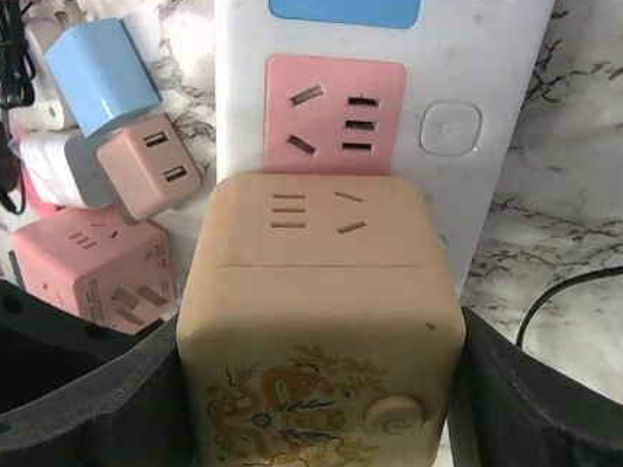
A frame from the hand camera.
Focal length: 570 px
> Not the pixel distance, the real one: how far is the point at column 38, row 32 from the point at column 491, row 337, in centimetres?
about 28 centimetres
> Is the camera more than 6.2 centimetres away from the point at column 302, row 118? True or false?
true
> how far past the point at column 615, row 134 is the point at column 90, row 18, depth-wise
Measure in centimetres.
about 13 centimetres
> What's the distance from my viewpoint to the point at column 38, row 32, in centimetres?
about 30 centimetres
